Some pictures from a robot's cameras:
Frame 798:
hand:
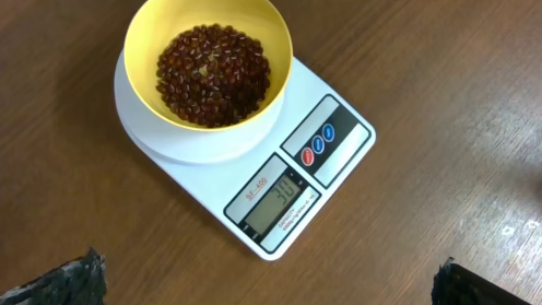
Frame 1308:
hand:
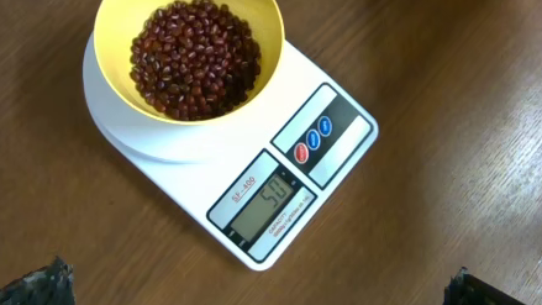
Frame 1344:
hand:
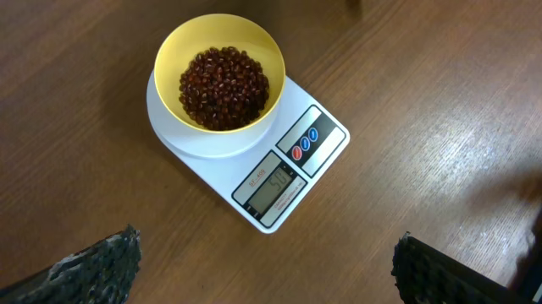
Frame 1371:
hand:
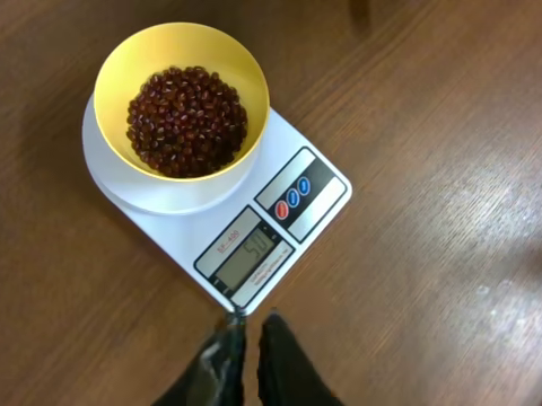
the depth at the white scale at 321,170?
About 32.6 cm.

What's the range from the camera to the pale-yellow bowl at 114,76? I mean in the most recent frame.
About 25.8 cm.

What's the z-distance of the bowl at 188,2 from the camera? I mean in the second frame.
About 30.1 cm.

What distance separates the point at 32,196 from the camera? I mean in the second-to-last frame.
About 30.0 cm.

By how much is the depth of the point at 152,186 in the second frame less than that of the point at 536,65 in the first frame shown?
5.1 cm.

